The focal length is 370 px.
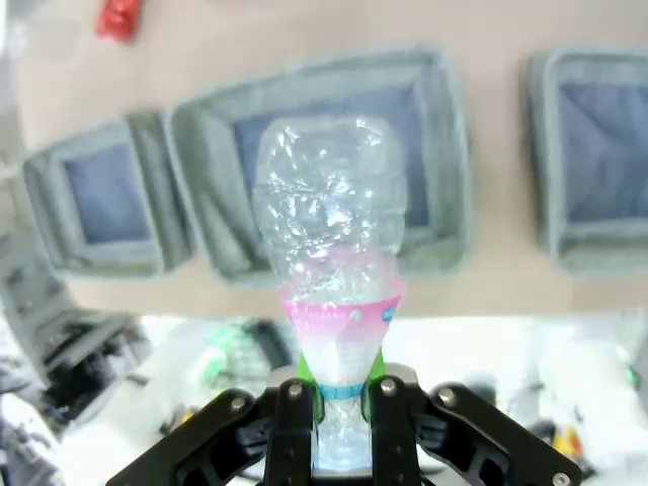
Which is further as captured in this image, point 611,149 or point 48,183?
point 48,183

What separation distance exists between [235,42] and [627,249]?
1.670 feet

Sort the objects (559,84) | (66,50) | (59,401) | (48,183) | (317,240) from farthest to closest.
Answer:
(59,401), (48,183), (66,50), (559,84), (317,240)

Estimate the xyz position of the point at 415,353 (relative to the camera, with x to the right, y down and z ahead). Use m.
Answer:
(0.172, 0.188, 0.656)

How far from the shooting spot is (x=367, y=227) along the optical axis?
11.1 cm

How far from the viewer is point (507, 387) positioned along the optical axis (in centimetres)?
63.3

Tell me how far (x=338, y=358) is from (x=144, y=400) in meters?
0.615

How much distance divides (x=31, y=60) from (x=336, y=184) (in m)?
0.733

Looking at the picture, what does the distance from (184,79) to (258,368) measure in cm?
57.3

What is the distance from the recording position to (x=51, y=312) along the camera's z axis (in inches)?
62.09

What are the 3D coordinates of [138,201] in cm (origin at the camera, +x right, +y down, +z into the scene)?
(-27.3, -7.5, 50.1)

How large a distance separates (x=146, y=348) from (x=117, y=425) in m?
1.708

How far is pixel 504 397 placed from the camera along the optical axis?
642 mm

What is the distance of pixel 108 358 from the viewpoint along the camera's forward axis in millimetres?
2052

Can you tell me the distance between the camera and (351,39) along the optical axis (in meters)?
0.351

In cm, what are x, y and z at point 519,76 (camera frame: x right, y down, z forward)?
(20.6, -18.3, 31.7)

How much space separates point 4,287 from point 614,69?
1.805 metres

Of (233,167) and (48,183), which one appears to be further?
(48,183)

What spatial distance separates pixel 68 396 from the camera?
210.1 centimetres

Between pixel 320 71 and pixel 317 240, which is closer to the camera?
pixel 317 240

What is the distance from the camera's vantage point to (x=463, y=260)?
1.116 ft

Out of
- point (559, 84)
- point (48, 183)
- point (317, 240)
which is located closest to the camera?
point (317, 240)

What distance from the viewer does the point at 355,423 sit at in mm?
114
